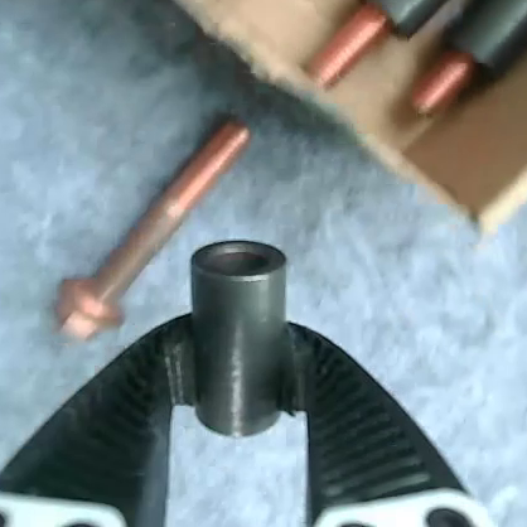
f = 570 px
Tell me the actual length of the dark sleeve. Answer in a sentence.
That's around 3.9 centimeters.
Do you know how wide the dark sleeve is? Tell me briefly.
Looks like 1.9 centimeters.
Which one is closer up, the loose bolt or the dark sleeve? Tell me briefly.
the dark sleeve
